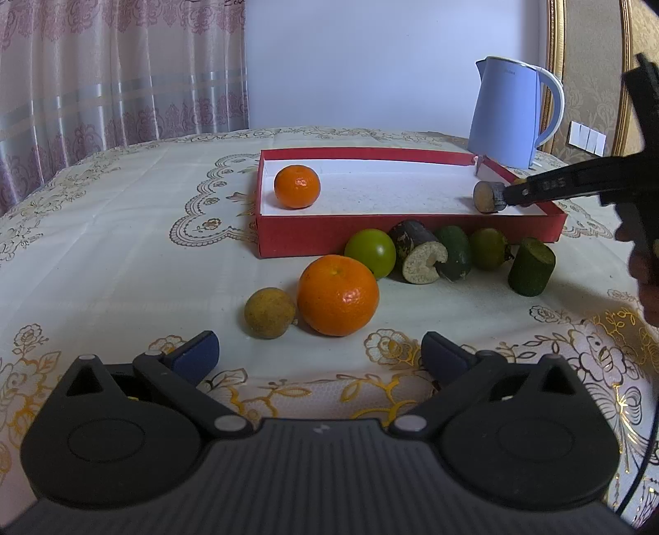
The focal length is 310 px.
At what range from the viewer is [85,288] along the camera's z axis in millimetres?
182

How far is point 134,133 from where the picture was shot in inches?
31.59

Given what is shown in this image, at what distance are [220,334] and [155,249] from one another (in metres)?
0.120

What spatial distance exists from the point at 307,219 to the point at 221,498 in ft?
0.594

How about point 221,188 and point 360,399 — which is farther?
point 221,188

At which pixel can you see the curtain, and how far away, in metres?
(124,70), 0.667 metres

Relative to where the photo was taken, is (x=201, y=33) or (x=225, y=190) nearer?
(x=225, y=190)

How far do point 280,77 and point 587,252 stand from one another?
1.258 m

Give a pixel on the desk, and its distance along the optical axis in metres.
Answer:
(124, 255), 0.220 metres

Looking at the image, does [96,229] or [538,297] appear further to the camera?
[96,229]

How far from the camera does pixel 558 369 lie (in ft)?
0.226

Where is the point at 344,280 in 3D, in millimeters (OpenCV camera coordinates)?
(11, 9, 153)

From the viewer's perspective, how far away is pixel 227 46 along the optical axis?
1.034 metres

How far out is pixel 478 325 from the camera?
0.554ft

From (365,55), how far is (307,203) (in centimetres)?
104.2

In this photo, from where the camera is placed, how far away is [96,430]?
47mm

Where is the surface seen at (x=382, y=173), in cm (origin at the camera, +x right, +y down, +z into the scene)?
(7.6, -11.2, 37.7)

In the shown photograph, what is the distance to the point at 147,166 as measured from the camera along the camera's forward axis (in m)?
0.428

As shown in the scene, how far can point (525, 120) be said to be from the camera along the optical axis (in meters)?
0.472
